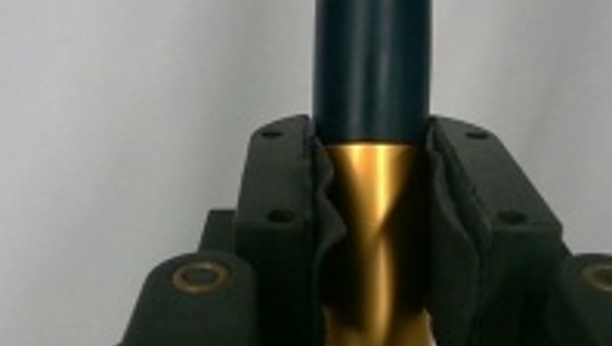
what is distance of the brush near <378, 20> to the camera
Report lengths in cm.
10.2 centimeters
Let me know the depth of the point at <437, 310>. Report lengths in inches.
3.8 inches
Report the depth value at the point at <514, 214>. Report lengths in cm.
8.3 centimeters
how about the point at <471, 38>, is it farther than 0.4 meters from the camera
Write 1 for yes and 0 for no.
0
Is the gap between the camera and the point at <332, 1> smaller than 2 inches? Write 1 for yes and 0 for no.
0
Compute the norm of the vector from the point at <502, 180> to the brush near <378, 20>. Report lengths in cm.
3.1 centimeters
